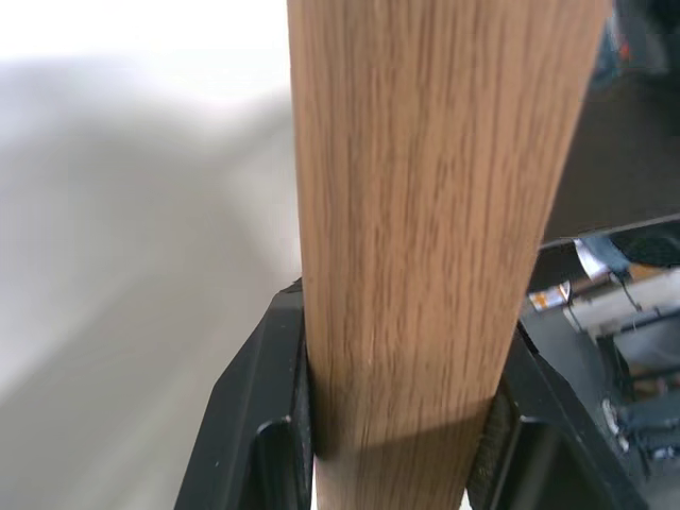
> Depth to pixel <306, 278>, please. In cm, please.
6.1 centimeters
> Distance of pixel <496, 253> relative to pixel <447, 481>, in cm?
4.4 centimeters
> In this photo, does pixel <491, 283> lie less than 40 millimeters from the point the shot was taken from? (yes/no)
no
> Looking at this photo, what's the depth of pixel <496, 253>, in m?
0.056 meters
